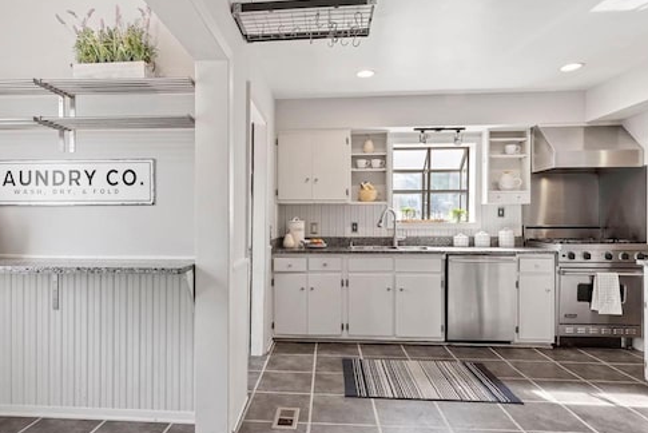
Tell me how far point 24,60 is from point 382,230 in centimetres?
357

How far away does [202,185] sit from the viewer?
7.39 feet

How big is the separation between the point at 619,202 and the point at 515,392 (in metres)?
2.66

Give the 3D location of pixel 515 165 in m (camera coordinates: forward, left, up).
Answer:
(4.76, -2.08, 0.56)

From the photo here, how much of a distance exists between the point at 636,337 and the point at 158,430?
14.0 ft

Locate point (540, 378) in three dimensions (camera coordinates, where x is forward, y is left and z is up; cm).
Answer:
(330, -165, -125)

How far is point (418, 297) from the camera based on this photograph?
163 inches

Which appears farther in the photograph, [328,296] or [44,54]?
[328,296]

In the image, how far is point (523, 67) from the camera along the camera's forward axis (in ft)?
12.3

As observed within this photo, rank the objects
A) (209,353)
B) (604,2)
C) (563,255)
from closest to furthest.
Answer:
(209,353) → (604,2) → (563,255)

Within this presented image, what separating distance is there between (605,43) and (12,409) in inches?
187

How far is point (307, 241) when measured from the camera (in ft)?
14.9

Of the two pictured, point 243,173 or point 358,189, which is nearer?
point 243,173

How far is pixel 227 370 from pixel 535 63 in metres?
3.43

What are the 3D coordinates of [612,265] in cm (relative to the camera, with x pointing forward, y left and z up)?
(413, -271, -46)

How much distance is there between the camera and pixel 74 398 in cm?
242

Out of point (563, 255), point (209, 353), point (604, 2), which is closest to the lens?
point (209, 353)

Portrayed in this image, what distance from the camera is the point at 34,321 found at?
242 cm

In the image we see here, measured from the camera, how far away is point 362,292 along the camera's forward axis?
13.6 ft

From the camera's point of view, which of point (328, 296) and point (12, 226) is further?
point (328, 296)

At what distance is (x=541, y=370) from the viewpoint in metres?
3.50

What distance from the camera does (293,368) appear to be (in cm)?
341

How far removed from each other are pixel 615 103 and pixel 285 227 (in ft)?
11.1
